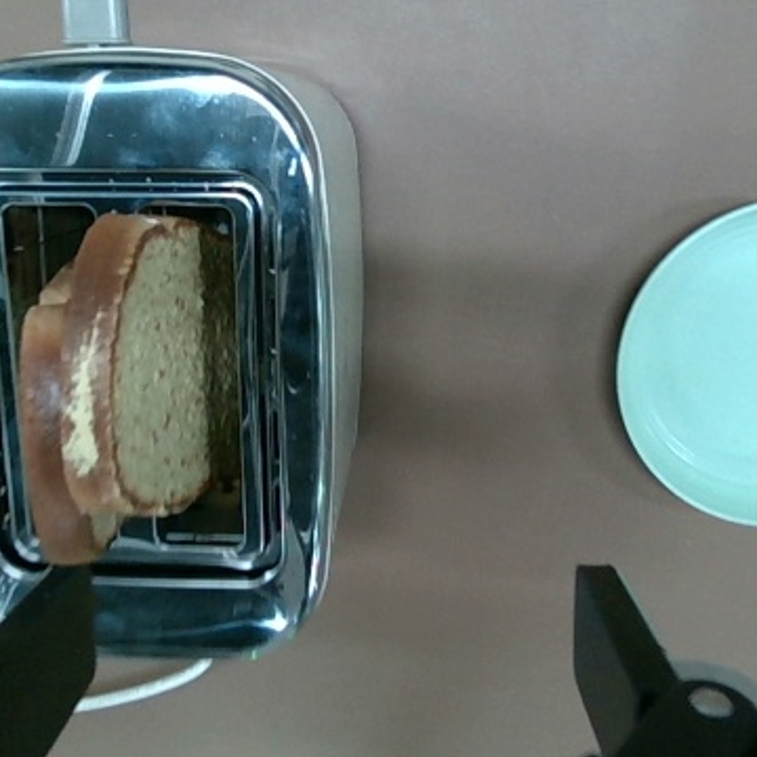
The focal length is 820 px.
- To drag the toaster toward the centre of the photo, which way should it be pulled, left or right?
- Right
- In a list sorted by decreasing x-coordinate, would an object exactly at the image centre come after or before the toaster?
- Before
